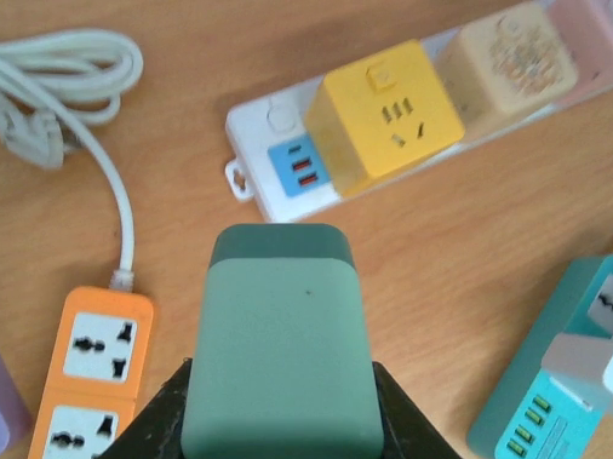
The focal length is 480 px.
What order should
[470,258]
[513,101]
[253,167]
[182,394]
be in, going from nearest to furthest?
[182,394] < [513,101] < [253,167] < [470,258]

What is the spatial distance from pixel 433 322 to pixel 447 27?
8.66 inches

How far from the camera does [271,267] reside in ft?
0.257

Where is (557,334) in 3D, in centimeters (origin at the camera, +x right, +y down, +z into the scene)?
(15.6, 6.5, 30.3)

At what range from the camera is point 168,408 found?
65 millimetres

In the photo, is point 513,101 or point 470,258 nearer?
point 513,101

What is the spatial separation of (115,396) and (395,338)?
17.5 cm

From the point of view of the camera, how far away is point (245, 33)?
32.9cm

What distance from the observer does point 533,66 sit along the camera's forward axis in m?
0.262

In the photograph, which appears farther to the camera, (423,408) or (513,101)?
(423,408)

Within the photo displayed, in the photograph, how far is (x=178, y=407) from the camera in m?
0.066

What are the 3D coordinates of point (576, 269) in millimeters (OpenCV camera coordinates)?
(186, 28, 337)

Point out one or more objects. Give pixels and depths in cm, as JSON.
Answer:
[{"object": "tabletop", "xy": [262, 5], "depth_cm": 33.5}, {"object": "plug", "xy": [279, 333], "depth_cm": 6.8}, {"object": "orange strip", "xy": [92, 397], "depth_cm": 24.8}]

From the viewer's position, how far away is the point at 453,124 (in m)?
0.247

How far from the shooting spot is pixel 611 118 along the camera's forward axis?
374 millimetres

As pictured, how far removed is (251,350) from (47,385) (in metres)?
0.232

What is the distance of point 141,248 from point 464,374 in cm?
22.7

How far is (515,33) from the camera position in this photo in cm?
26.2
